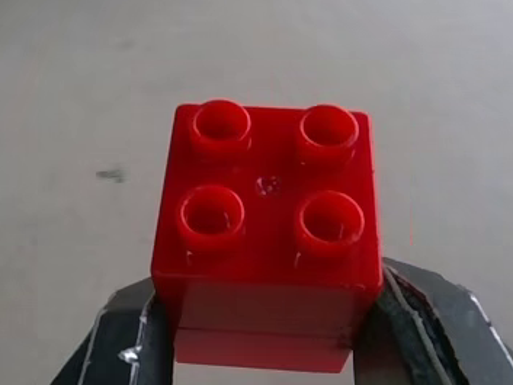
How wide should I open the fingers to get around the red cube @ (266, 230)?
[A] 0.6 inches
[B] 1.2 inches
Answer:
[B]
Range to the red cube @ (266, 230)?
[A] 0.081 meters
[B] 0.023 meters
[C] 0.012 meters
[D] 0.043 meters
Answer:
[A]
